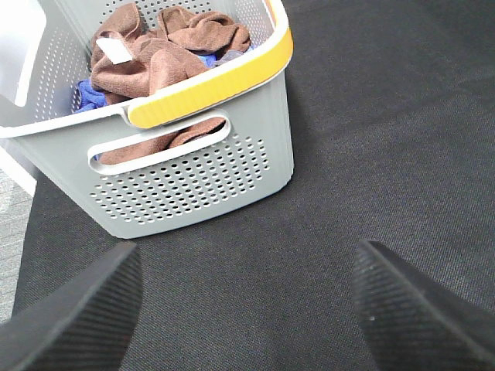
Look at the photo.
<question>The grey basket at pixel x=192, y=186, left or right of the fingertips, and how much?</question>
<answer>The off-center distance of the grey basket at pixel x=192, y=186 from the gripper centerline is 49 mm to the left.</answer>
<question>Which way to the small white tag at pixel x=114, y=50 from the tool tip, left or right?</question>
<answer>In this image, the small white tag at pixel x=114, y=50 sits on the gripper's left.</answer>
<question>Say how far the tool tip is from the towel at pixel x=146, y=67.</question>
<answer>Distance from the claw tips to the towel at pixel x=146, y=67 is estimated at 370 mm.</answer>
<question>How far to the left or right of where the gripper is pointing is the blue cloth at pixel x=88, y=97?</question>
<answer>The left/right gap between the gripper fingers and the blue cloth at pixel x=88, y=97 measures 196 mm to the left.</answer>
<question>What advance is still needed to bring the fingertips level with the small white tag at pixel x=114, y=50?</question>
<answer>Looking down the gripper's axis, the fingertips are behind the small white tag at pixel x=114, y=50 by 313 mm.</answer>
